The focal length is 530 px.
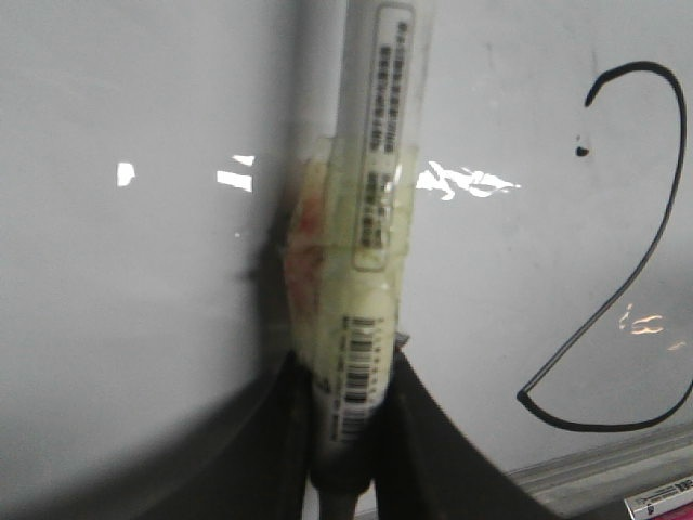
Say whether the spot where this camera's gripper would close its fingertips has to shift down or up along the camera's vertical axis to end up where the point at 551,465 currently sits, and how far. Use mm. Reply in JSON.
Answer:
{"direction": "down", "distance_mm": 42}

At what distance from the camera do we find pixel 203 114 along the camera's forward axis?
10.4cm

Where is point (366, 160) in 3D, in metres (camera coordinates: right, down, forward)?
(0.003, -0.013, 0.092)

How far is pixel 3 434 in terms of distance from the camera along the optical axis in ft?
0.34

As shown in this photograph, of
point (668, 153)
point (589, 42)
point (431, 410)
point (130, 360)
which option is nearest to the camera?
point (431, 410)

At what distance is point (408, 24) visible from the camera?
89 mm

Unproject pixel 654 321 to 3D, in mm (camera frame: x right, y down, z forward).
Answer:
(107, 29, 187)

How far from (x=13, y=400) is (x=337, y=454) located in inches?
2.50

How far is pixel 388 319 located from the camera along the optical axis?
97 mm

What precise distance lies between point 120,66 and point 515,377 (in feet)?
0.44

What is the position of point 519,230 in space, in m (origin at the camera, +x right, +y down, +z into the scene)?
(0.049, -0.002, 0.152)

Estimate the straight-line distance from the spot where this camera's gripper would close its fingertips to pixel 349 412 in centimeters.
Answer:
1.9

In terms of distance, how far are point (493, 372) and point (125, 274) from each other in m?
0.11

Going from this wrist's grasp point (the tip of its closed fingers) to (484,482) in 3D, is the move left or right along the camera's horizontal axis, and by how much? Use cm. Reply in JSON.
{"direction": "right", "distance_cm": 1.8}

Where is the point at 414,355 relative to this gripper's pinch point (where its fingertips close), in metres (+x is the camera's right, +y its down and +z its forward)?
(0.019, -0.001, 0.028)

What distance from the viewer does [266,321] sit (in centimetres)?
12.0

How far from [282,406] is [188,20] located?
0.07 metres

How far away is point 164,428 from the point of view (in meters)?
0.12

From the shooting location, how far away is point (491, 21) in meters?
0.13

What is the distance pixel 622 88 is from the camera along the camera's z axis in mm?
157

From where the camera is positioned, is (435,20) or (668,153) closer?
(435,20)

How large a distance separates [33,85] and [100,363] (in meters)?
0.05

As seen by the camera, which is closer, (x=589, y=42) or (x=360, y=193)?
(x=360, y=193)

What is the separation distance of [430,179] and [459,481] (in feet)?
0.26

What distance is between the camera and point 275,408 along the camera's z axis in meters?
0.09

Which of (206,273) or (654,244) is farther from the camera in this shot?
(654,244)

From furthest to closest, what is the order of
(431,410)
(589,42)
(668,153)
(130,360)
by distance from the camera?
1. (668,153)
2. (589,42)
3. (130,360)
4. (431,410)
